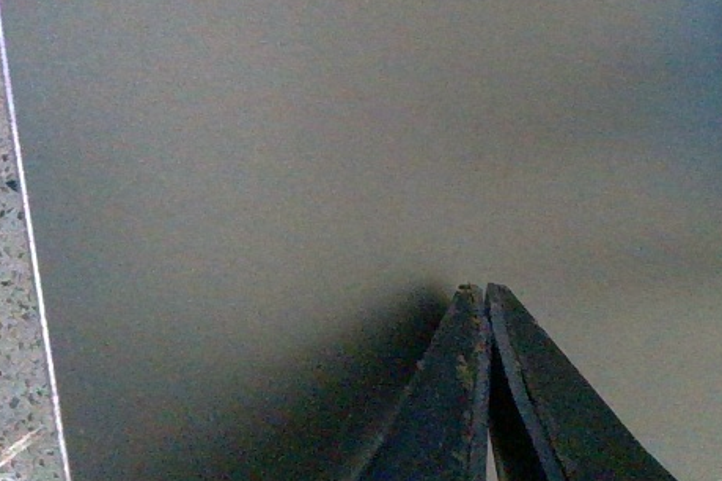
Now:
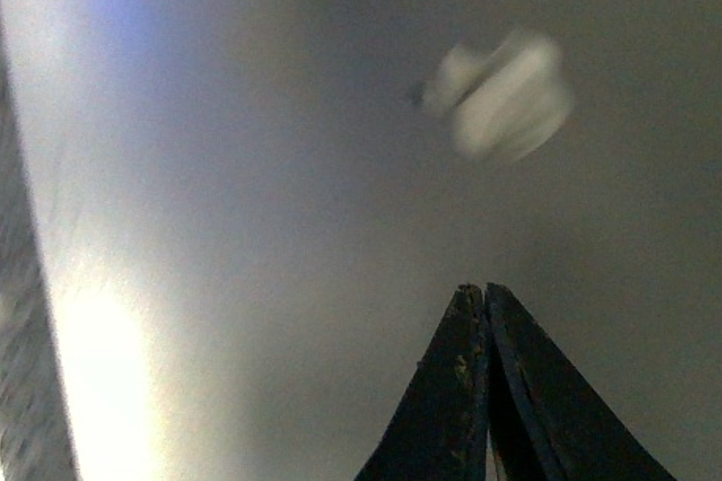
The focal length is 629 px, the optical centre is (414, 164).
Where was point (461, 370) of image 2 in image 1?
on the gripper
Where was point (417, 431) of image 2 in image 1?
on the gripper
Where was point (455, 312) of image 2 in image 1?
on the gripper
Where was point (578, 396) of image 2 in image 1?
on the gripper
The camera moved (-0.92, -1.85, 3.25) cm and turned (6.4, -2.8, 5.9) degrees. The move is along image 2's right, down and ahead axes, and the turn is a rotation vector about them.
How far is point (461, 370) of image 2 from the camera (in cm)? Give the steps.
In image 1: it moves with the camera, so can't triangulate
Depth by eye ~ 7.7 cm
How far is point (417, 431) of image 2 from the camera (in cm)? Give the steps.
In image 1: it moves with the camera, so can't triangulate
Depth by eye ~ 6.7 cm
